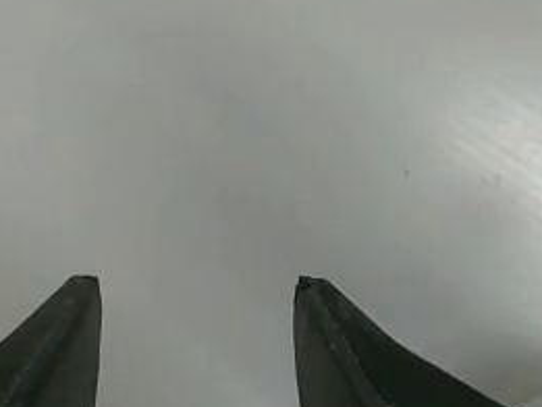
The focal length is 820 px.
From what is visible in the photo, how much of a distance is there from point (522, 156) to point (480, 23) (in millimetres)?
65

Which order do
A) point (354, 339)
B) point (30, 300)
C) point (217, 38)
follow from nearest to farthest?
point (354, 339) < point (217, 38) < point (30, 300)

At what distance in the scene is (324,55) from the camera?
40.7 cm

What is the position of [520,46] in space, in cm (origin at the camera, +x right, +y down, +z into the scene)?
(11.4, -7.3, 38.3)

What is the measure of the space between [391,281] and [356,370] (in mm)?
304

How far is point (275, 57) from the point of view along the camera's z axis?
414mm

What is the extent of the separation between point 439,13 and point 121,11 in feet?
0.547

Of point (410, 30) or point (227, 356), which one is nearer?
point (410, 30)

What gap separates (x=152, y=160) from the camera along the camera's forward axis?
0.432 meters

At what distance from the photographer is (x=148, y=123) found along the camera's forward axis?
1.418 ft

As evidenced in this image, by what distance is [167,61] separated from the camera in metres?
0.429

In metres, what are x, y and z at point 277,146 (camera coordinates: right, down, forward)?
(0.002, -0.029, 0.414)

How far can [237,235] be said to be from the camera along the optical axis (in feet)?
1.377

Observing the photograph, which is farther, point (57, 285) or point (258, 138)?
point (57, 285)

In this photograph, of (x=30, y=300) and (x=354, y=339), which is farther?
(x=30, y=300)

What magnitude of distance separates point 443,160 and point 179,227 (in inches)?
5.43

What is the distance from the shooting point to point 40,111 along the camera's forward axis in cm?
44.9

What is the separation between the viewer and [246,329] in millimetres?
419

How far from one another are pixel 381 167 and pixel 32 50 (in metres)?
0.205

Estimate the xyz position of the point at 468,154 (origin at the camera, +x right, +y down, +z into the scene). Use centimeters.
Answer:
(9.2, -2.3, 39.0)

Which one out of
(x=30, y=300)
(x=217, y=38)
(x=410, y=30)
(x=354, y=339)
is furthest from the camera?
(x=30, y=300)

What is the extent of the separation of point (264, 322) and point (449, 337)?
0.090 metres

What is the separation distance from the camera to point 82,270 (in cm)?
44.4
